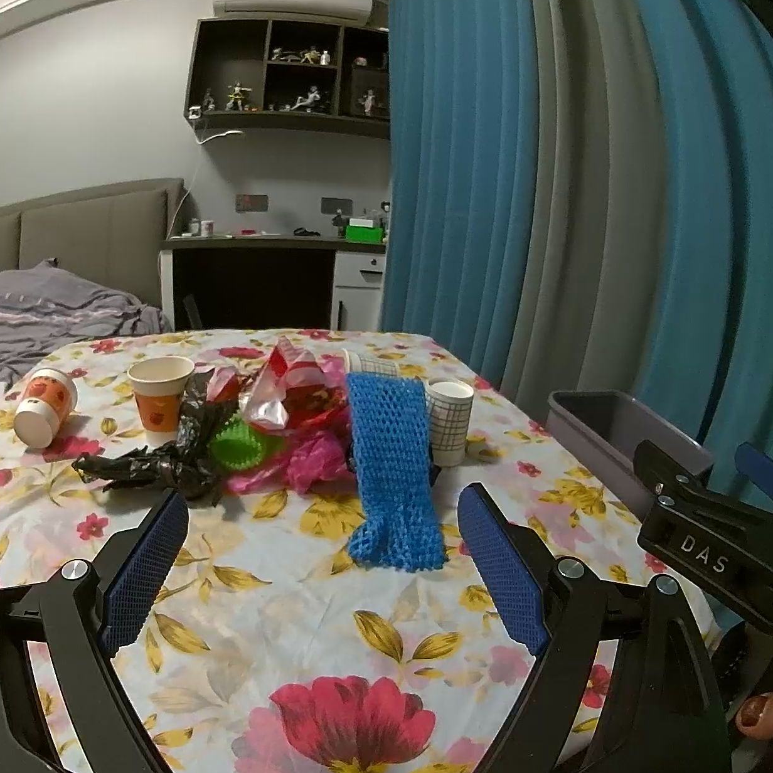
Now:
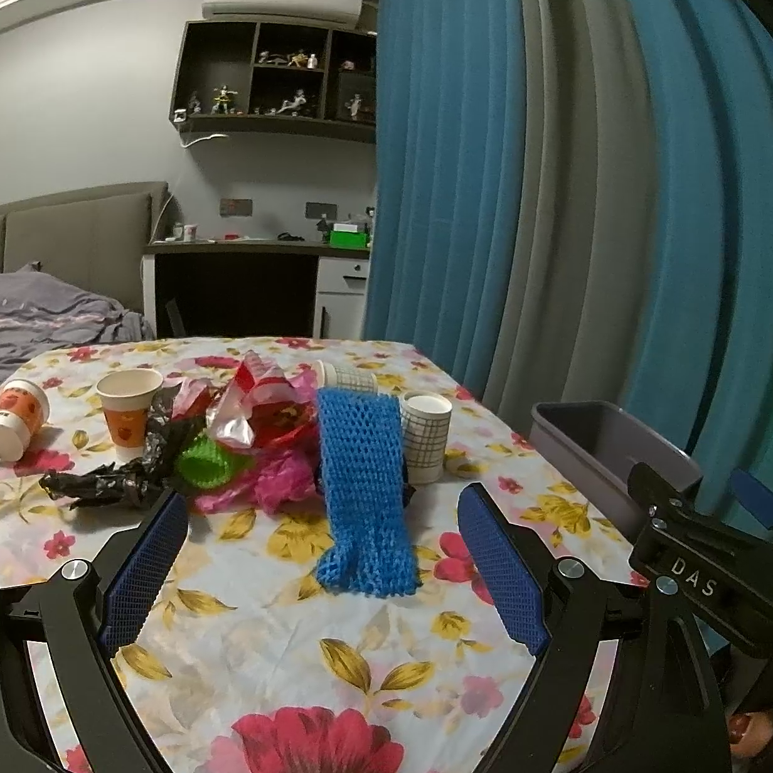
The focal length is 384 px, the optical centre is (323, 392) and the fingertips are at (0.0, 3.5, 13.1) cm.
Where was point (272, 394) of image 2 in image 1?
[304, 378]
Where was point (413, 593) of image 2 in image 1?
[441, 568]
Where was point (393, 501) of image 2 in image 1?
[420, 480]
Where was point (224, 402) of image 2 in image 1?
[258, 386]
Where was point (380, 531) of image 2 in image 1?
[409, 508]
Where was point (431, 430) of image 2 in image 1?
[454, 414]
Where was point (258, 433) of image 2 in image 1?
[292, 415]
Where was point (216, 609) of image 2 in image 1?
[252, 584]
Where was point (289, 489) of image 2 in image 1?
[321, 469]
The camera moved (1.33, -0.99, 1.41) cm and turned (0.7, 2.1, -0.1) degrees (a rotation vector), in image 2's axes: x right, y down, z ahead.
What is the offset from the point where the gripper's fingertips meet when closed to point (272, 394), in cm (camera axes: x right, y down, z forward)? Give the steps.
Same point in image 1: (304, 378)
Lens distortion: small
With the camera's turn undone = (304, 378) rotated by (-0.7, -2.1, 0.1) degrees = (290, 383)
Parallax in x = 290 - 272 = 18 px
Pixels from centre = 290 - 323 = -33 px
Depth = (focal length · move right - pixels from centre · move ahead) / parallax = (384 · 1.33 - (-33) · 1.41) / 18 = (510.72 - (-46.53)) / 18 = 557.25 / 18 = 31.0 cm
Right of the camera = (x - centre x) · depth / focal length = (272 - 323) · 31.0 / 384 = -4.1 cm
Down from the camera = (y - centre y) · depth / focal length = (394 - 392) · 31.0 / 384 = 0.2 cm
From the fingertips = (right, down, depth) - fingertips = (-4.1, 0.2, 31.0) - (0.0, 3.5, 13.1) = (-4.1, -3.3, 17.9) cm
Between the fingers? no
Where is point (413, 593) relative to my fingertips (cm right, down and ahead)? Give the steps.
Same point in image 1: (441, 568)
Lens distortion: too large to triangulate
Depth by eye ≈ 23.9 cm
Right of the camera ≈ 6.3 cm
Down from the camera ≈ 14.2 cm
From the fingertips = (right, down, depth) - fingertips = (6.3, 14.2, 23.9) - (0.0, 3.5, 13.1) = (6.3, 10.7, 10.8) cm
Between the fingers? no
